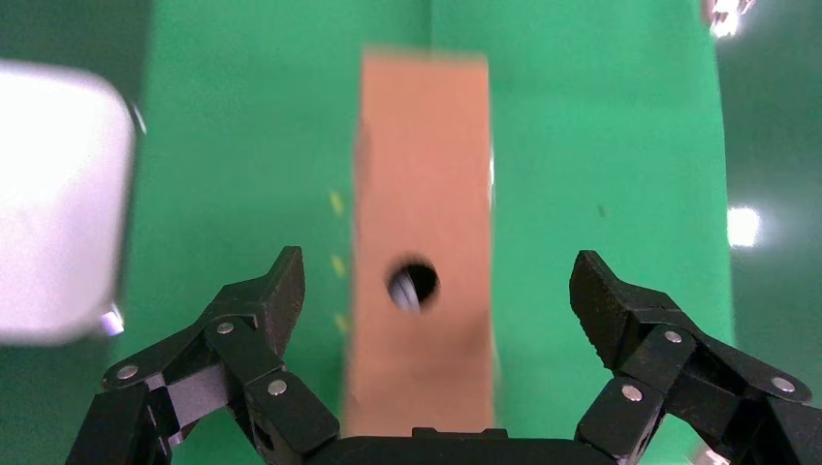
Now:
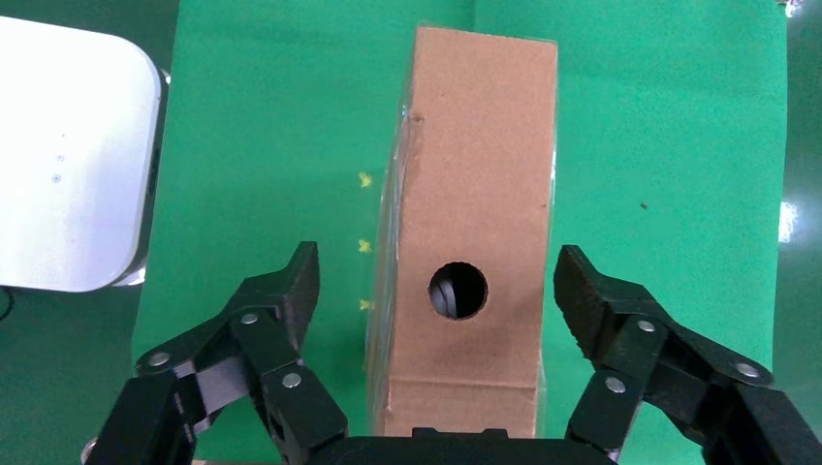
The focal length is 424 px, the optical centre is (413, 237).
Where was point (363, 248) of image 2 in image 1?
[333, 268]
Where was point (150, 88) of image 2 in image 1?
[121, 124]
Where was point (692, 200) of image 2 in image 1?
[644, 207]
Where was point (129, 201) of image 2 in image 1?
[101, 233]
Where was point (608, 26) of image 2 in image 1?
[555, 50]
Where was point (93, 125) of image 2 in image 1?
[64, 161]
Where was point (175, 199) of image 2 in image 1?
[147, 229]
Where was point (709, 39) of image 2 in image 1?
[647, 59]
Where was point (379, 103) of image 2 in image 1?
[344, 129]
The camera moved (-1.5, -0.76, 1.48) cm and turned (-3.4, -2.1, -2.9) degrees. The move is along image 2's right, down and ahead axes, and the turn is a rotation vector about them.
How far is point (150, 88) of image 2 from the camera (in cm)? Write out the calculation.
Match in image 1: (121, 124)
Lens distortion: small
With the camera's turn undone = (121, 124) rotated by (3.4, 2.1, 2.9) degrees = (145, 85)
Parallax in x = 145 - 150 = -5 px, too small to triangulate
Estimated depth: about 38.2 cm
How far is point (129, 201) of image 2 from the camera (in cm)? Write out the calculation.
Match in image 1: (101, 233)
Lens distortion: small
With the camera's turn undone = (101, 233) rotated by (3.4, 2.1, 2.9) degrees = (125, 193)
Parallax in y = 193 - 201 = -8 px, too small to triangulate
Estimated depth: about 37.9 cm
